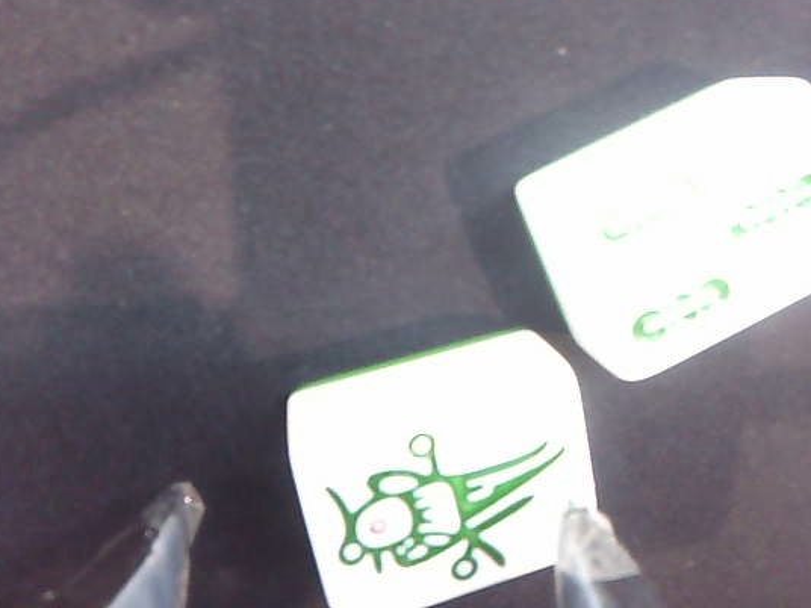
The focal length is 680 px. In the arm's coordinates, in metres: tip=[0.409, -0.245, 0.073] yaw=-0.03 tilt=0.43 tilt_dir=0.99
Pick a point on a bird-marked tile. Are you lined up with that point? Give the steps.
Bird-marked tile: at (441, 486)
Spot straight below the gripper: (365, 502)
Offset right in the picture: about 0.011 m
Offset up in the picture: about 0.002 m
Picture right, in the arm's axes = (cos(yaw), sin(yaw)) = (cos(-0.03), sin(-0.03)) = (1.000, -0.030)
Picture up, in the arm's axes = (-sin(yaw), cos(yaw)) = (0.030, 1.000)
Move = offset right * picture right + offset up * picture up = 0.011 * (1.000, -0.030) + 0.002 * (0.030, 1.000) = (0.011, 0.002) m
New position = tip + move = (0.409, -0.245) + (0.011, 0.002) = (0.420, -0.243) m
Length of the move = sqrt(0.011^2 + 0.002^2) = 0.011 m
Lined up (within 0.02 m)? 0.011 < 0.02, so yes
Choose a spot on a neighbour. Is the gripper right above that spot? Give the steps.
Neighbour: at (689, 221)
Spot straight below the gripper: (365, 502)
Offset right in the picture: about 0.047 m
Offset up in the picture: about 0.041 m
Picture right, in the arm's axes = (cos(yaw), sin(yaw)) = (cos(-0.03), sin(-0.03)) = (1.000, -0.030)
Picture up, in the arm's axes = (-sin(yaw), cos(yaw)) = (0.030, 1.000)
Move = offset right * picture right + offset up * picture up = 0.047 * (1.000, -0.030) + 0.041 * (0.030, 1.000) = (0.048, 0.040) m
New position = tip + move = (0.409, -0.245) + (0.048, 0.040) = (0.457, -0.205) m
Length of the move = sqrt(0.048^2 + 0.040^2) = 0.062 m
Lined up (within 0.02 m)? 0.062 >= 0.02, so no
